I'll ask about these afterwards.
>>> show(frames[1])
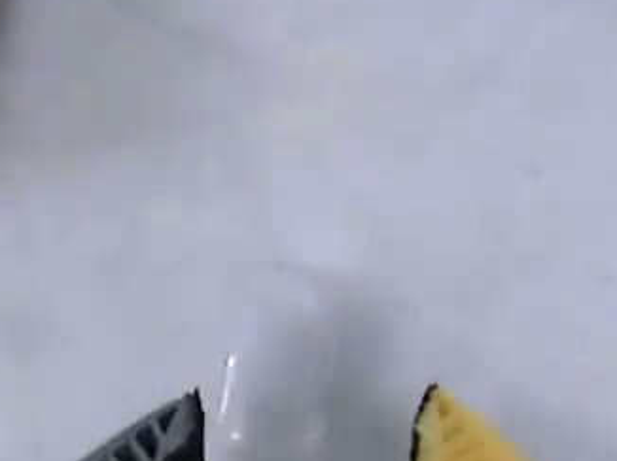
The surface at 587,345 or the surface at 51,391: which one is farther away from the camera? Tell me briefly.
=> Farther: the surface at 51,391
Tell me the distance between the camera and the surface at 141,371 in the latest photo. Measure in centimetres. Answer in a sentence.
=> The surface at 141,371 in the latest photo sits about 15.3cm away.
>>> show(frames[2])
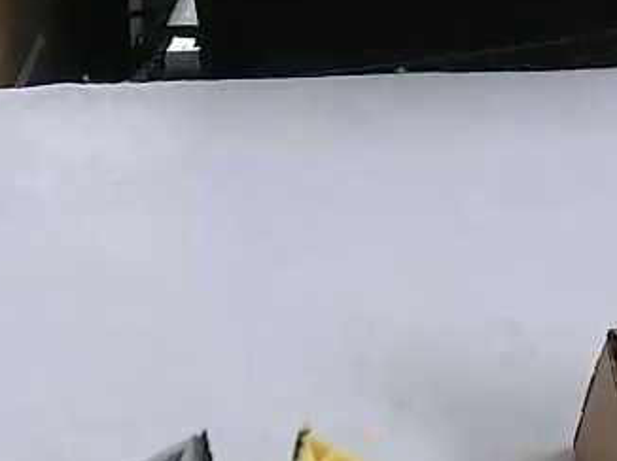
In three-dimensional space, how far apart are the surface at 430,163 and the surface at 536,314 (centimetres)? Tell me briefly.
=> Estimated: 7.6cm.
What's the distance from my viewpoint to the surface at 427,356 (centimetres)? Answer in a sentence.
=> That's 27.4cm.
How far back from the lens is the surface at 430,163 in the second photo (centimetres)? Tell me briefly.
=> Approximately 33.4cm.
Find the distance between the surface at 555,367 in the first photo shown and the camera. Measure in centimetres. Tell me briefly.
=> Somewhere near 13.8cm.
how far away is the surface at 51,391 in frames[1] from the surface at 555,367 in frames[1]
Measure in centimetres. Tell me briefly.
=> approx 9.0cm
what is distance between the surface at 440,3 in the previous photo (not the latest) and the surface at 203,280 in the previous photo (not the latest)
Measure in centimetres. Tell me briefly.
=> 5.7cm or so.
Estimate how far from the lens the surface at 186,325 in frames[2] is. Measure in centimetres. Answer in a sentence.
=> Its depth is about 27.7cm.
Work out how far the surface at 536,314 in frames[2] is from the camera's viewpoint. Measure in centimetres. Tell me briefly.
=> Maybe 28.8cm.
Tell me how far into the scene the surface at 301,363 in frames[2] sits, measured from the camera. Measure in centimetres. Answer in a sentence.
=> It's roughly 27.0cm from the lens.
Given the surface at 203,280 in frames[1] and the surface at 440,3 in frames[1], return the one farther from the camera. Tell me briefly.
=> Probably the surface at 203,280 in frames[1].
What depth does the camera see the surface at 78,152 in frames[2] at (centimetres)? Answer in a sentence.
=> Its depth is about 33.1cm.
